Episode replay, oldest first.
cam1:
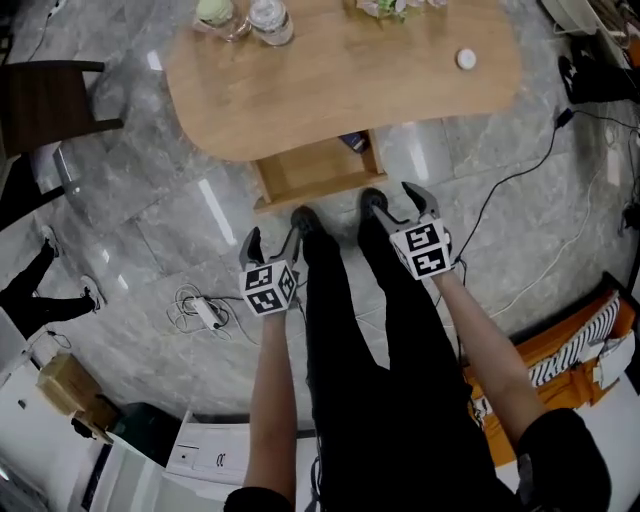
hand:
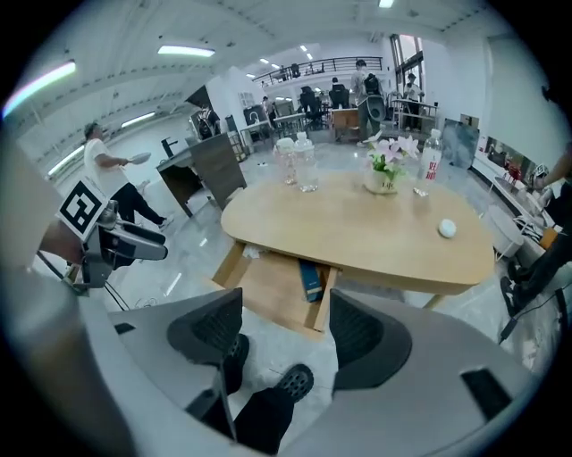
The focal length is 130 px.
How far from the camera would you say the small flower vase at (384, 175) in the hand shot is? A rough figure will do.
Roughly 35cm.
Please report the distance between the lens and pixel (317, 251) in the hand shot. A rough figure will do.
30cm or so.
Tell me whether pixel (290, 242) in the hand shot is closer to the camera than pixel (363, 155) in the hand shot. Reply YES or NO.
YES
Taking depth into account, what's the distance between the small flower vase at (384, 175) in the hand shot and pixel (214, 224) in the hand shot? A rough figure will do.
approx 145cm
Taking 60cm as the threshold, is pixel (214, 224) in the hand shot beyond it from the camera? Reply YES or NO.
YES
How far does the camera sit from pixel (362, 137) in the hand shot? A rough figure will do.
The camera is 217cm from pixel (362, 137) in the hand shot.
